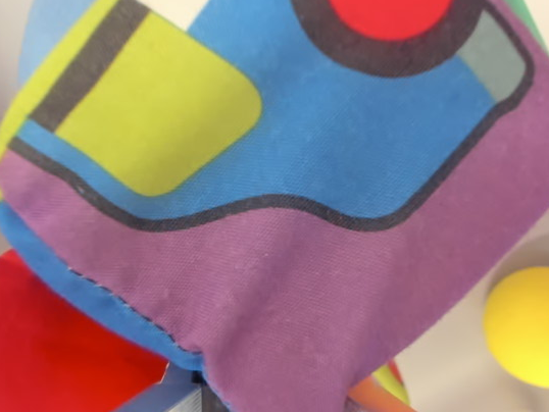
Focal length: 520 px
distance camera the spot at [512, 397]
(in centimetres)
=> 31.3 cm
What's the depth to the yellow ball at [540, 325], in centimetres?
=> 25.2 cm
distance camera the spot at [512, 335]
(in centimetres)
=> 25.9 cm
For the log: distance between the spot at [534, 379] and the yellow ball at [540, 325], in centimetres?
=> 3.2 cm
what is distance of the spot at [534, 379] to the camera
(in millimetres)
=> 262 mm
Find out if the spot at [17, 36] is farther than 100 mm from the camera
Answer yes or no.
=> yes
